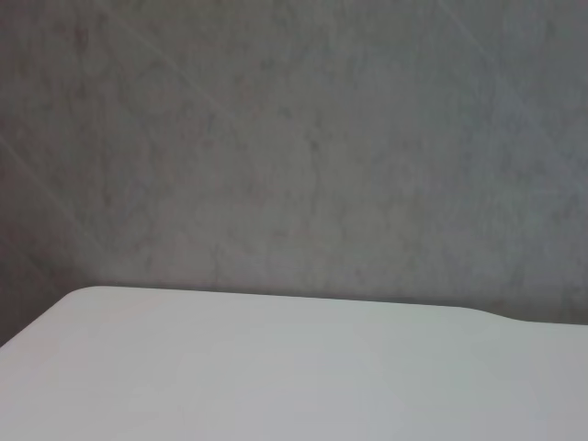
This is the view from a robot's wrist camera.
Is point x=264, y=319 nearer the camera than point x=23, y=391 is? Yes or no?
no
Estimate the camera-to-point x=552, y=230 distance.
53.2 cm
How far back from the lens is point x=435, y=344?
49.5 cm
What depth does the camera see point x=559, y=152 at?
50.7 cm
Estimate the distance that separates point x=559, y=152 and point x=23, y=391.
48.2 cm
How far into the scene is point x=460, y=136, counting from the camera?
50.9 cm
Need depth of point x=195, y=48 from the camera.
50.6 cm
